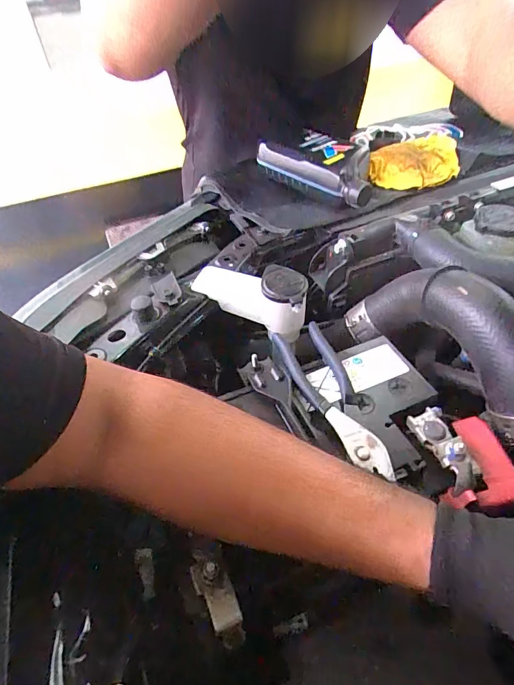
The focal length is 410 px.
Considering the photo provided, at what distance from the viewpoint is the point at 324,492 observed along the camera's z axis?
0.243m

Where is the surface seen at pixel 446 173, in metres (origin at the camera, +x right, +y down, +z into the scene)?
(0.310, -0.276, 0.662)

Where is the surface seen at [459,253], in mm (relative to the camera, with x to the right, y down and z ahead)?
(248, -108, 496)

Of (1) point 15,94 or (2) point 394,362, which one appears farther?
(1) point 15,94

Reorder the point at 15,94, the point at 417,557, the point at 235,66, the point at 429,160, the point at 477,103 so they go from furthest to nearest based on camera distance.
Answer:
the point at 15,94, the point at 477,103, the point at 429,160, the point at 235,66, the point at 417,557

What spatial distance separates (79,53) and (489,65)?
0.846 m

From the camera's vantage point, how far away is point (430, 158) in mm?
681

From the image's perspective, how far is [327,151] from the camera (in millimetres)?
628

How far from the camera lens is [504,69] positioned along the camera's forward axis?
746mm

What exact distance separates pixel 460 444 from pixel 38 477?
12.48 inches

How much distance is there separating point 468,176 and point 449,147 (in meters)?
0.062

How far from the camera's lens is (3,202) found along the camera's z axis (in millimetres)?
1687

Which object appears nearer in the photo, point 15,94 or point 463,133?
point 463,133

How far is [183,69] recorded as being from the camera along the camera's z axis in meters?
0.588

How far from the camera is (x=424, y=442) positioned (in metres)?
0.359

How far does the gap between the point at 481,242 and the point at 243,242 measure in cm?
31.5

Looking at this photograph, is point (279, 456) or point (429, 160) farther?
point (429, 160)

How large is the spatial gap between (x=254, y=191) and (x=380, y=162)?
8.60 inches

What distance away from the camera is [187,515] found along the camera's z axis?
0.258 m

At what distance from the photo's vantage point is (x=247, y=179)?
721 mm

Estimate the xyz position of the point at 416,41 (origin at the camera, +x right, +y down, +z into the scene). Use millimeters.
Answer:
(270, -510, 688)

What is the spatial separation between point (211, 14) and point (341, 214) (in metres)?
0.286

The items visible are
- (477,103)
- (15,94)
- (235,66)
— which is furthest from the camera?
(15,94)
